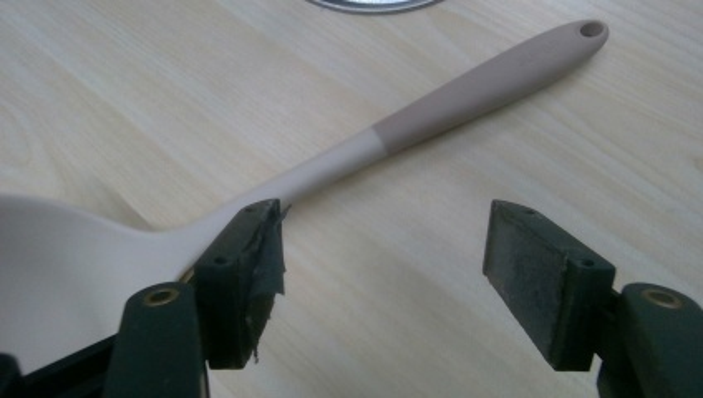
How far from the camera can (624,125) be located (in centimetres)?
17.2

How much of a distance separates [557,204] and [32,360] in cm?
23.9

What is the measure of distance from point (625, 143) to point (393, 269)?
0.126 m

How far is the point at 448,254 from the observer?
159mm

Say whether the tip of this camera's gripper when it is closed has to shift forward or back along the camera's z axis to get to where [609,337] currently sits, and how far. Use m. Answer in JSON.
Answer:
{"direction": "back", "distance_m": 0.048}

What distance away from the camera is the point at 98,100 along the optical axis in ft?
0.633

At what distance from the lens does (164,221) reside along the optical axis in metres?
0.171

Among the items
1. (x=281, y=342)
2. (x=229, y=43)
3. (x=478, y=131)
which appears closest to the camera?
(x=281, y=342)

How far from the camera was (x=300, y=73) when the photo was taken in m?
0.190

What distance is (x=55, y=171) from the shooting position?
18.3 cm

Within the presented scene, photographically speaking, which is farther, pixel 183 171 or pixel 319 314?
pixel 183 171

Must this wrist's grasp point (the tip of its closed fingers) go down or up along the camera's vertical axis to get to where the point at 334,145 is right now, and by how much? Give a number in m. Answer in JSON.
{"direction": "up", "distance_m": 0.033}

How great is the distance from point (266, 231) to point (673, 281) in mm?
171

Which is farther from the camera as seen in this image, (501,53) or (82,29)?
(82,29)

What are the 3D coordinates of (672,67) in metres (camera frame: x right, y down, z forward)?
(0.161, -0.066, 0.179)

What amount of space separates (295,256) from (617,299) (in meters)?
0.123

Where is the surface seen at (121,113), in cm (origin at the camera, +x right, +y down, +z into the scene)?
(-12.1, -4.5, 19.0)

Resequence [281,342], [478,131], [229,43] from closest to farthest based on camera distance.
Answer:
[281,342]
[478,131]
[229,43]

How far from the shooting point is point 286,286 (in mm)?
159

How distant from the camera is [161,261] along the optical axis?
16.2 centimetres

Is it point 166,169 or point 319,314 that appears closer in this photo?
point 319,314

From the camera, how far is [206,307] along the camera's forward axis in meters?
0.067

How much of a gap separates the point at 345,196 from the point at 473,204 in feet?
0.193

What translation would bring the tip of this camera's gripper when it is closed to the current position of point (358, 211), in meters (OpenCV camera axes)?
(-0.005, -0.001, 0.055)

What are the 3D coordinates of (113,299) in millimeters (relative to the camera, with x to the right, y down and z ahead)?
(-106, 45, 159)

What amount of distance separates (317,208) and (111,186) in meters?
0.104

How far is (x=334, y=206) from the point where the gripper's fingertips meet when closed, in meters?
0.059
